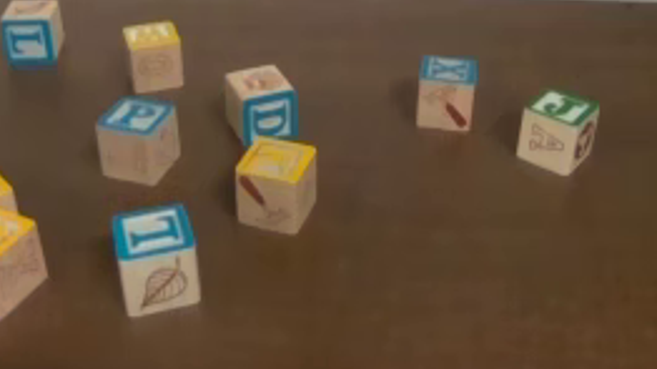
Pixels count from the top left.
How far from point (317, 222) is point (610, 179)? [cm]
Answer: Approximately 15.7 centimeters.
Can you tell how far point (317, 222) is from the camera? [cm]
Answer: Approximately 39.3 centimeters.
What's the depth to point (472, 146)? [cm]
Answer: Approximately 44.9 centimeters.
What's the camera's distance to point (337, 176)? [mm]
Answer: Approximately 422 millimeters.
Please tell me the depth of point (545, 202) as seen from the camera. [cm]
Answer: Approximately 41.0 centimeters.
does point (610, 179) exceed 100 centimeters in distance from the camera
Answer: No.
